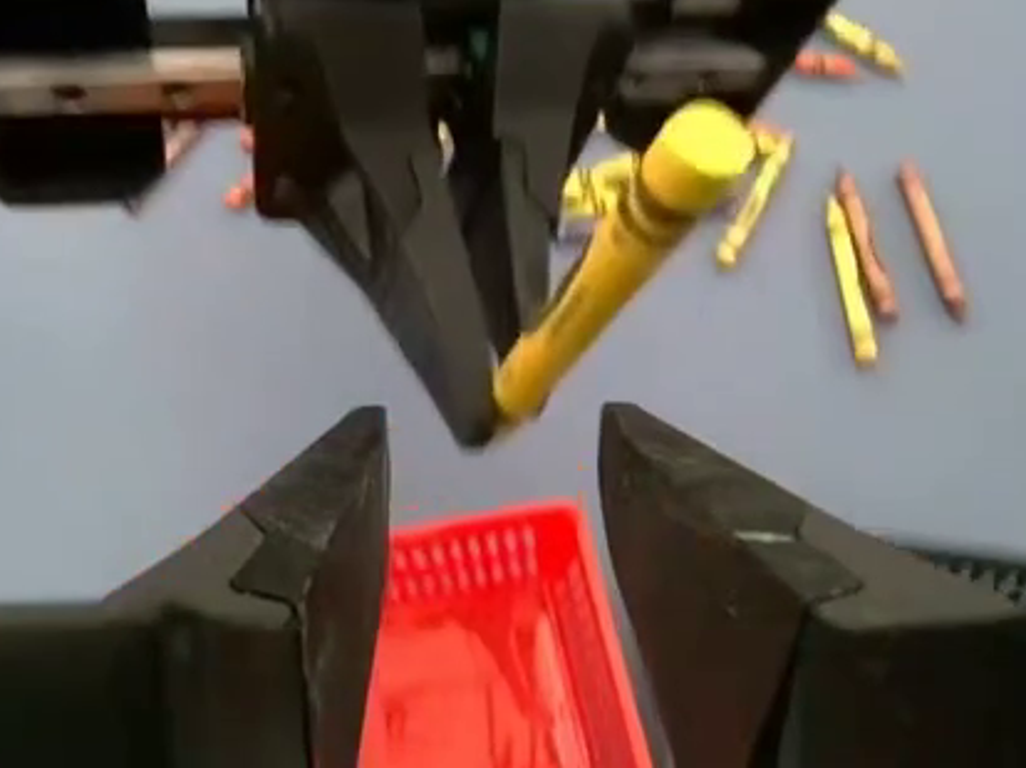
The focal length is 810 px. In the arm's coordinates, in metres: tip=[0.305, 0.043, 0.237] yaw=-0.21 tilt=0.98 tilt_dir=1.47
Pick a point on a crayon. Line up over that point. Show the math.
Crayon: at (640, 236)
Going straight down, the gripper lands at: (539, 726)
Gap right in the picture ≈ 0.019 m
Gap up in the picture ≈ 0.009 m
Picture right, in the arm's axes = (cos(yaw), sin(yaw)) = (cos(-0.21), sin(-0.21)) = (0.978, -0.208)
Picture up, in the arm's axes = (-sin(yaw), cos(yaw)) = (0.208, 0.978)
Move = gap right · picture right + gap up · picture up = 0.019 · (0.978, -0.208) + 0.009 · (0.208, 0.978) = (0.020, 0.005) m
New position = tip + move = (0.305, 0.043) + (0.020, 0.005) = (0.325, 0.048) m
Distance to move = √(0.020² + 0.005²) = 0.021 m
Lined up already (within 0.02 m)? 0.021 ≥ 0.02, so no
